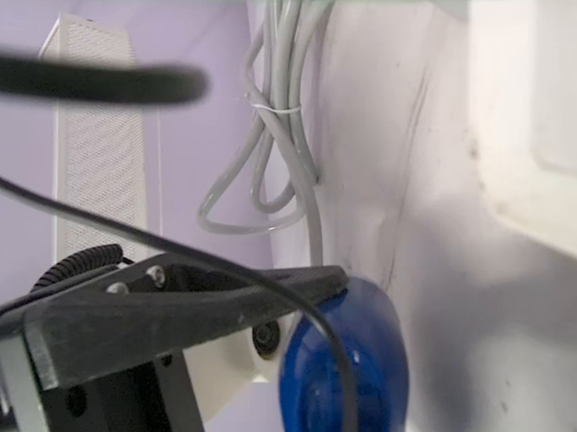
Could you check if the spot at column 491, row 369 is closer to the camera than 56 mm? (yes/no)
No.

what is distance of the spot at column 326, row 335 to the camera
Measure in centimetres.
About 13.4 cm.

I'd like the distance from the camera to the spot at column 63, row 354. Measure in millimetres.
About 140 mm.

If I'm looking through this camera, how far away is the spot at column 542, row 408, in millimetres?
About 108 mm.

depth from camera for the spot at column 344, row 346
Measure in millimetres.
About 137 mm.

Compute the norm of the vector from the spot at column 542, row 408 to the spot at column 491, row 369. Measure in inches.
About 0.8 in.

